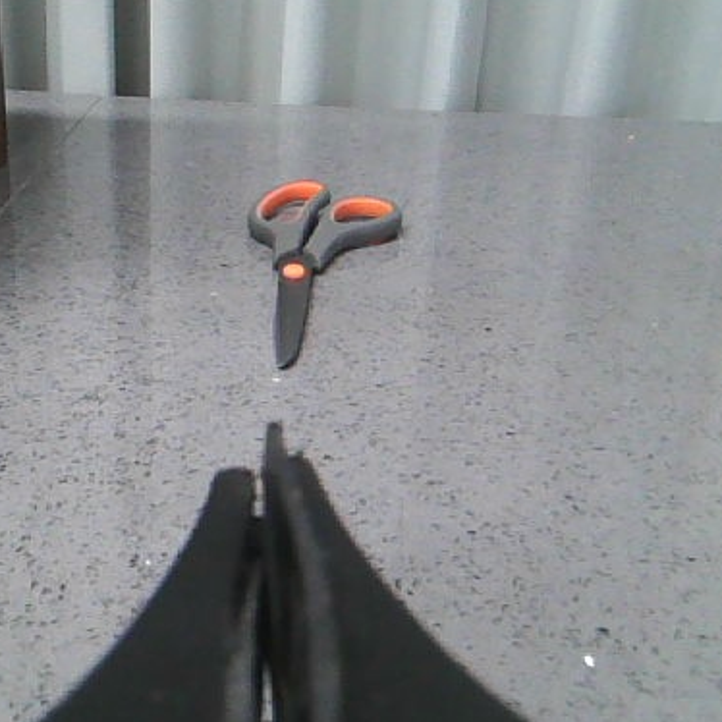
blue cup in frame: no
